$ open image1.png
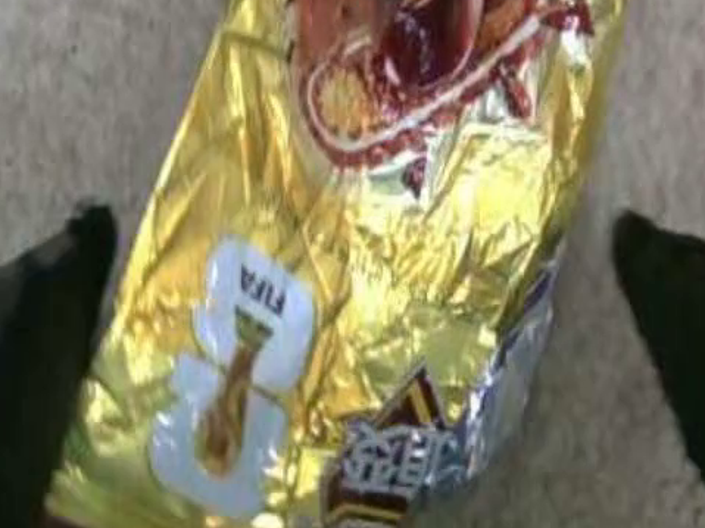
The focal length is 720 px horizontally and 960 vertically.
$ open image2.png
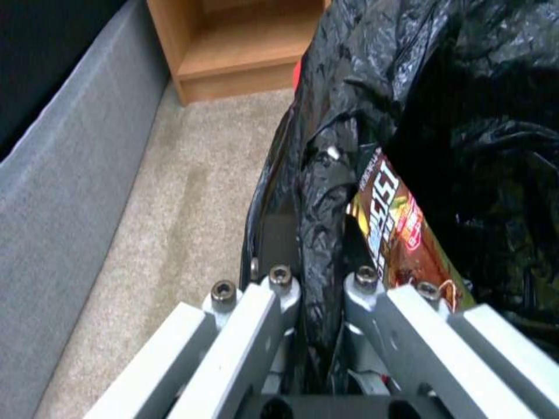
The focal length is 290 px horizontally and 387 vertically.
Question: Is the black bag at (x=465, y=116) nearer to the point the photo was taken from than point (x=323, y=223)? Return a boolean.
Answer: false

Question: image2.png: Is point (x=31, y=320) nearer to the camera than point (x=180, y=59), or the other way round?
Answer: point (x=31, y=320)

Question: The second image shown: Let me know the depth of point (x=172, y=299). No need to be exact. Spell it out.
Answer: forty-six centimetres

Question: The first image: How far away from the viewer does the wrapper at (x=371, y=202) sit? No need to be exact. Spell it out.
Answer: twelve centimetres

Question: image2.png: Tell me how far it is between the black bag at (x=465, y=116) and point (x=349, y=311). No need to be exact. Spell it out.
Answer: thirteen centimetres

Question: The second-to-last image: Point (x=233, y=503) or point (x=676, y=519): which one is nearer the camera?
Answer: point (x=233, y=503)

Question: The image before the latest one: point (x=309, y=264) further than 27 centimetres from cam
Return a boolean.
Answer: false

